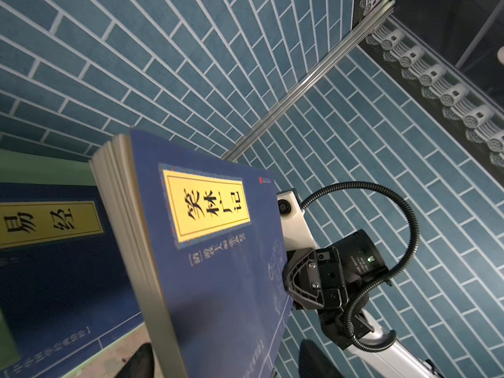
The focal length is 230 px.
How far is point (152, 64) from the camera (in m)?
0.48
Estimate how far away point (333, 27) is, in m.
0.67
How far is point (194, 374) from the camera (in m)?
0.09
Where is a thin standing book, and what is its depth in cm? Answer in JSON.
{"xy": [218, 279], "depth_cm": 11.6}
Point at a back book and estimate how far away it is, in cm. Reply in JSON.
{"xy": [44, 261], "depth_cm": 16.2}
